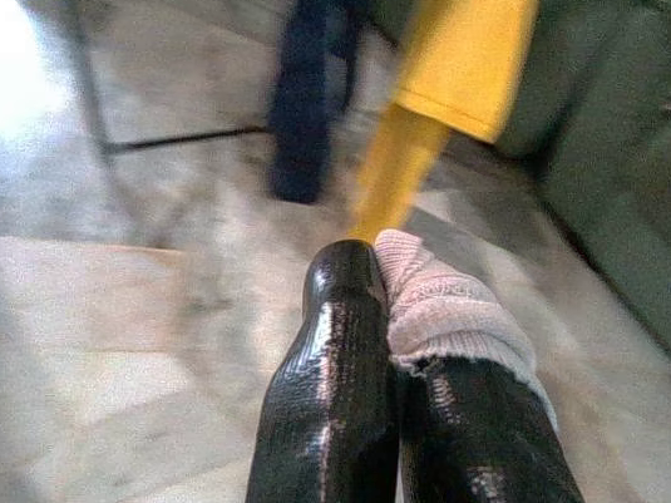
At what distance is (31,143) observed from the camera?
39.09 inches

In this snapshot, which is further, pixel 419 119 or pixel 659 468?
pixel 659 468

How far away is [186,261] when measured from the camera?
896 mm

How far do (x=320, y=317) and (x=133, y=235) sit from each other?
0.916 meters

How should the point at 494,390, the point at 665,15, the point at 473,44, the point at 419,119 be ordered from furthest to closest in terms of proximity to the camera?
the point at 665,15, the point at 419,119, the point at 473,44, the point at 494,390

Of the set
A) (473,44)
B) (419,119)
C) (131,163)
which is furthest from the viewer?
(131,163)

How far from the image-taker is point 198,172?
1.029 m

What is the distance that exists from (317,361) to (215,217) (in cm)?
93.5

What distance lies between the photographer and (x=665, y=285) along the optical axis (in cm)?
88.8

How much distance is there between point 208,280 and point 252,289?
77 millimetres

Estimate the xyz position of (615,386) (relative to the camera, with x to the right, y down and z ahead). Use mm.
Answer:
(510, 247, 906)

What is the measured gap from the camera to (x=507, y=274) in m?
1.011

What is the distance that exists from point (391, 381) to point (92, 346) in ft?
2.718

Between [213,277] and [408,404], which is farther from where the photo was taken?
[213,277]

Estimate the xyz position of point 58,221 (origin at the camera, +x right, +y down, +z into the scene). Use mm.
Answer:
(-488, -53, 899)

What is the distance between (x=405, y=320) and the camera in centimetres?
6.8

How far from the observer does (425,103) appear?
1.770 feet

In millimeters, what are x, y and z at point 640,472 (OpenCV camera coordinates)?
(510, 369, 831)

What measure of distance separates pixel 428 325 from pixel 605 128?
103.1 cm

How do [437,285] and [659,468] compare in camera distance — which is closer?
[437,285]

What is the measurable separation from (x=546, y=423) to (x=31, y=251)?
3.162 feet

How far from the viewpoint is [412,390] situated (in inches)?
2.47

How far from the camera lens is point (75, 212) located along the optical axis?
3.008 ft
